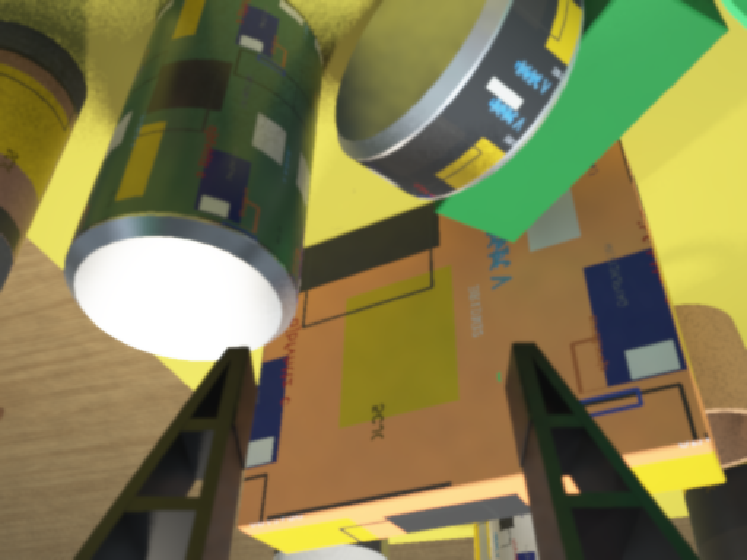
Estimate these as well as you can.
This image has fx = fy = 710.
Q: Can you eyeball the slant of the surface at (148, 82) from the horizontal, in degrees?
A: 90 degrees
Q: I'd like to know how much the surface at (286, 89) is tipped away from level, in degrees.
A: 90 degrees
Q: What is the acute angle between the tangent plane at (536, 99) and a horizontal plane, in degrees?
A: 32 degrees
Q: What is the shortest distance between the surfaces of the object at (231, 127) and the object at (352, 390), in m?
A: 0.07 m
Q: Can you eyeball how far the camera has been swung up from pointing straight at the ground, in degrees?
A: 51 degrees
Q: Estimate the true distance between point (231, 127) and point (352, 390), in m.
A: 0.13 m
